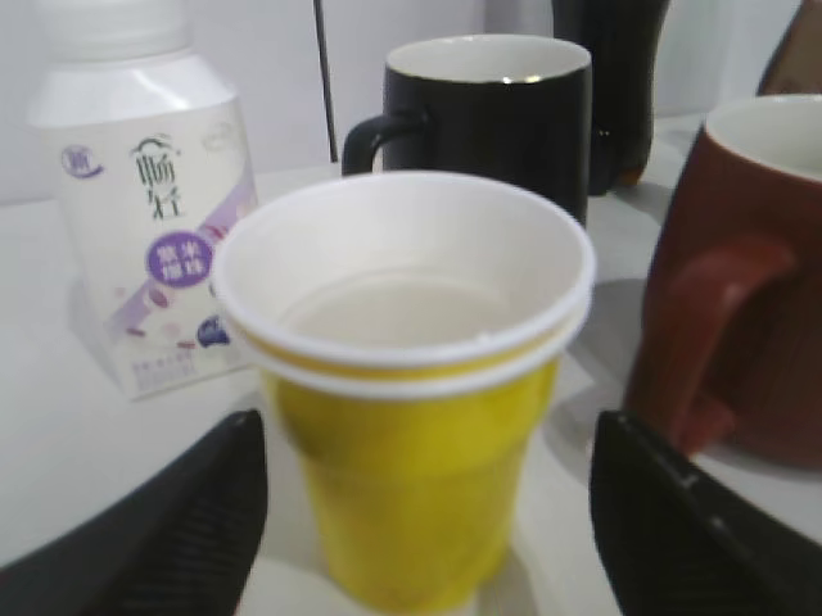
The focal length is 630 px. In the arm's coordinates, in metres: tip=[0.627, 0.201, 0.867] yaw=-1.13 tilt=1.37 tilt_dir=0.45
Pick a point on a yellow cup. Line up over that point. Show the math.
Yellow cup: at (411, 425)
Spot straight below the gripper: (429, 565)
Gap right in the image: about -0.001 m
Gap up in the image: about -0.012 m (measured in the arm's xy plane; from this camera angle, the point appears above the landing spot)
Image right, in the arm's axes = (cos(yaw), sin(yaw)) = (cos(-1.13), sin(-1.13)) = (0.427, -0.904)
Image up, in the arm's axes = (-sin(yaw), cos(yaw)) = (0.904, 0.427)
Move = gap right * image right + gap up * image up = -0.001 * (0.427, -0.904) + (-0.012) * (0.904, 0.427) = (-0.011, -0.004) m
New position = tip + move = (0.627, 0.201) + (-0.011, -0.004) = (0.616, 0.197) m
Distance to move = sqrt((-0.011)^2 + (-0.004)^2) = 0.012 m
Lined up before moving (within 0.02 m)? 0.012 < 0.02, so yes
